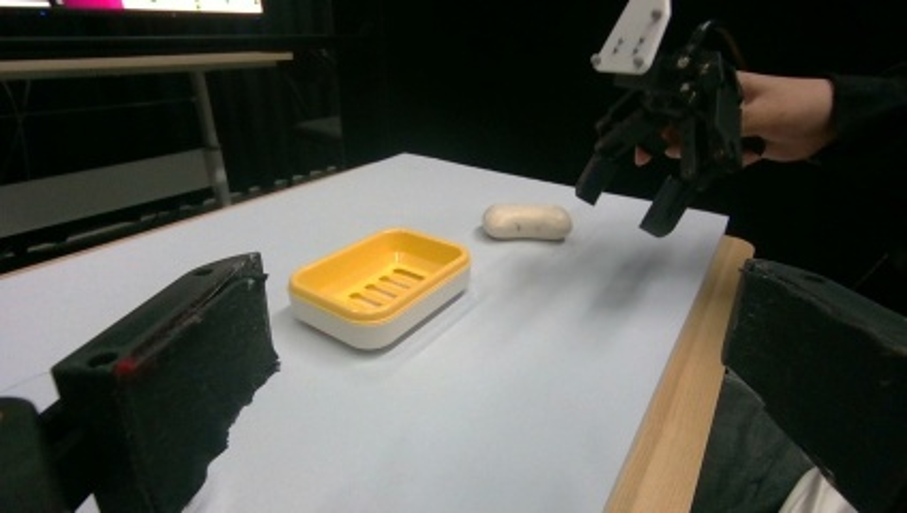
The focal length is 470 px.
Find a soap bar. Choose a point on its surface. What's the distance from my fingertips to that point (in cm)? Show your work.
Where the fingertips would meet: pixel (493, 287), depth: about 11.4 cm
Soap bar: pixel (512, 221), depth: about 48.0 cm
Forward = object depth - fingertip depth = 48.0 - 11.4 = 36.6 cm
Right of the fingertips: about 5.1 cm
Down from the fingertips: about -4.4 cm
Total distance = sqrt(forward^2 + right^2 + down^2) = sqrt(36.6^2 + 5.1^2 + (-4.4)^2) = 37.2 cm
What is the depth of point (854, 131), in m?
0.332
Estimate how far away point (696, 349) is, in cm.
35.9
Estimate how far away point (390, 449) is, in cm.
24.7
